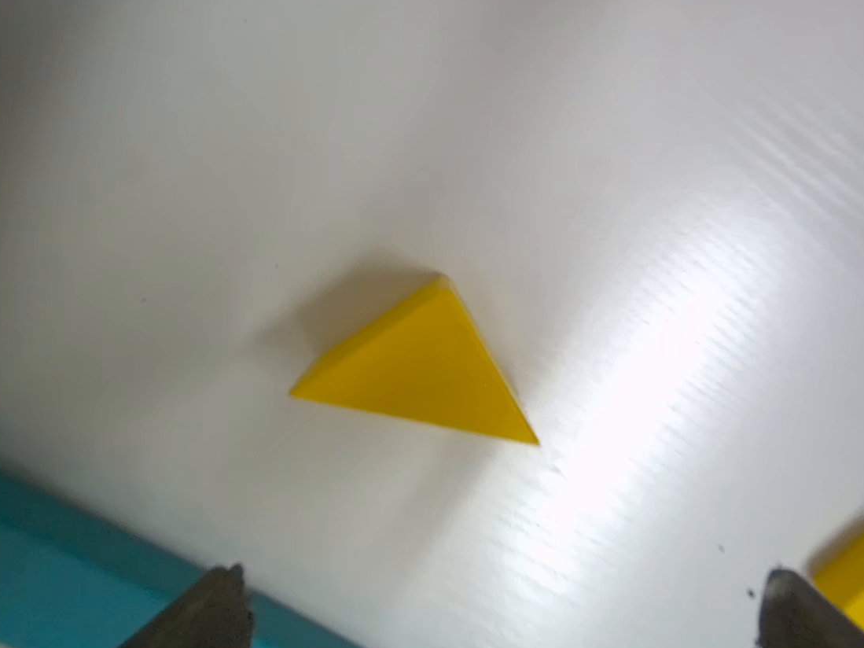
Teleop question: on the wrist feed, do I drive up or down to aim at the wedge at pixel (428, 372)?
a. up
b. down
a.

Teleop question: on the wrist feed, do I drive up or down to aim at the bar at pixel (77, 605)?
a. up
b. down
b.

Tell me the along-axis distance from the gripper's tips to the wedge at pixel (428, 372). Round it.
5 centimetres

How much lateral travel brings the tool tip in line with the bar at pixel (77, 605)?
a. 11 centimetres to the right
b. 11 centimetres to the left
b.

How far should the hand move laterally to line up with the wedge at pixel (428, 372)? Round it.
2 centimetres to the left

